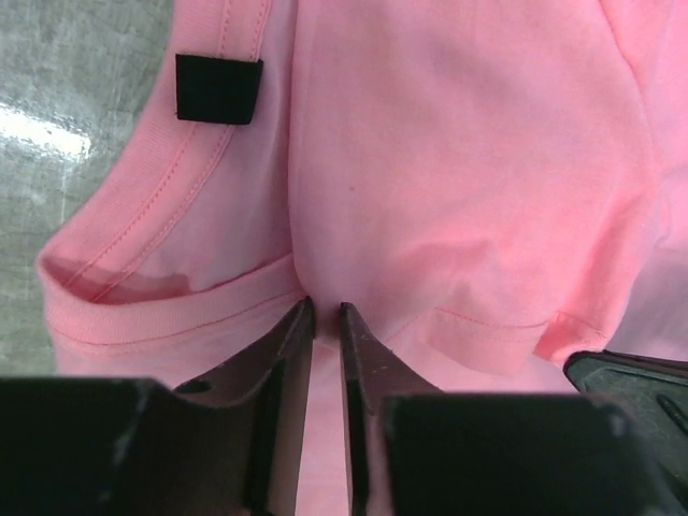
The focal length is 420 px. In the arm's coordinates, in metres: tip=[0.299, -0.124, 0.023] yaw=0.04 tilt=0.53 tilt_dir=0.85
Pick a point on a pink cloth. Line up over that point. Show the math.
Pink cloth: pixel (462, 169)
Where the gripper would land: (321, 303)
Gap right in the picture ≈ 0.054 m
Gap up in the picture ≈ 0.044 m
Picture right, in the arm's axes = (cos(yaw), sin(yaw)) = (cos(0.04), sin(0.04)) = (0.999, 0.040)
Picture up, in the arm's axes = (-sin(yaw), cos(yaw)) = (-0.040, 0.999)
Move = gap right × picture right + gap up × picture up = 0.054 × (0.999, 0.040) + 0.044 × (-0.040, 0.999) = (0.052, 0.046) m
Goal = tip + move = (0.299, -0.124) + (0.052, 0.046) = (0.351, -0.078) m
Distance to move = √(0.052² + 0.046²) = 0.069 m
Lined up before the move (within 0.02 m)? 0.069 ≥ 0.02, so no
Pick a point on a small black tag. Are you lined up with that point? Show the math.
Small black tag: pixel (216, 88)
Where the gripper would land: (321, 303)
Gap right in the picture ≈ -0.027 m
Gap up in the picture ≈ 0.074 m
Picture right, in the arm's axes = (cos(yaw), sin(yaw)) = (cos(0.04), sin(0.04)) = (0.999, 0.040)
Picture up, in the arm's axes = (-sin(yaw), cos(yaw)) = (-0.040, 0.999)
Move = gap right × picture right + gap up × picture up = -0.027 × (0.999, 0.040) + 0.074 × (-0.040, 0.999) = (-0.030, 0.073) m
Goal = tip + move = (0.299, -0.124) + (-0.030, 0.073) = (0.269, -0.051) m
Distance to move = √((-0.030)² + 0.073²) = 0.079 m
Lined up (within 0.02 m)? 0.079 ≥ 0.02, so no
